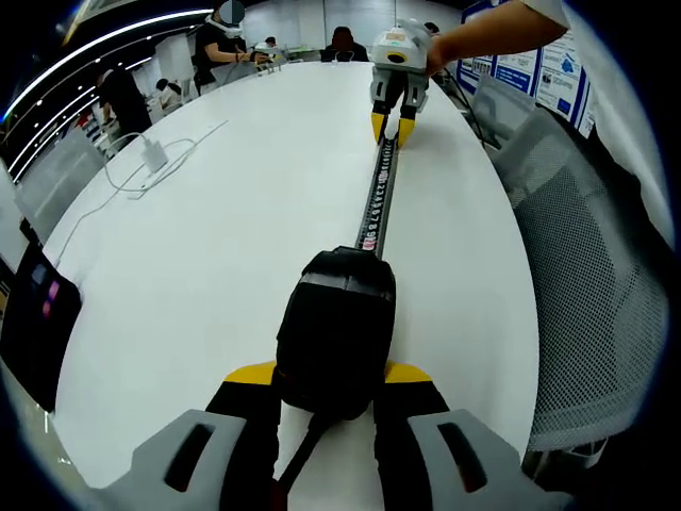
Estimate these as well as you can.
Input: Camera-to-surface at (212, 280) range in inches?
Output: 7.2 inches
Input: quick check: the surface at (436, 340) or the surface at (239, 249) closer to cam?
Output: The surface at (436, 340)
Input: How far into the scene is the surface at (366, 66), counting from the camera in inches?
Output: 38.7 inches
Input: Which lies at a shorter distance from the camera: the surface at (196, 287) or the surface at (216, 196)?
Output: The surface at (196, 287)
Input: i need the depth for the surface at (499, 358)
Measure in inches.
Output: 5.5 inches
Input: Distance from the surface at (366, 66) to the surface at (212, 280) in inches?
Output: 57.3 inches
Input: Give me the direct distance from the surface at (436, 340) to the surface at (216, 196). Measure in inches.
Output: 11.3 inches
